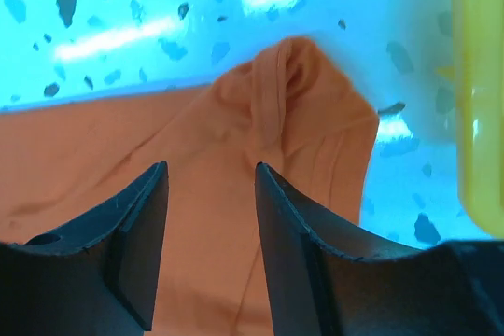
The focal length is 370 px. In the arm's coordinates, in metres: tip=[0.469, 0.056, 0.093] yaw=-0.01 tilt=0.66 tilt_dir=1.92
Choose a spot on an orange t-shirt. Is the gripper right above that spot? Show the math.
Orange t-shirt: at (7, 175)
Going straight down, the gripper lands at: (239, 134)
Error right in the image ~ -0.189 m
Error up in the image ~ -0.056 m
Image right, in the arm's axes = (cos(yaw), sin(yaw)) = (cos(-0.01), sin(-0.01)) = (1.000, -0.010)
Image up, in the arm's axes = (-sin(yaw), cos(yaw)) = (0.010, 1.000)
Move = error right * image right + error up * image up = -0.189 * (1.000, -0.010) + (-0.056) * (0.010, 1.000) = (-0.190, -0.054) m
New position = tip + move = (0.469, 0.056) + (-0.190, -0.054) = (0.279, 0.002) m
Distance to move = sqrt((-0.190)**2 + (-0.054)**2) = 0.198 m
Lined up (within 0.02 m)? 0.198 >= 0.02, so no
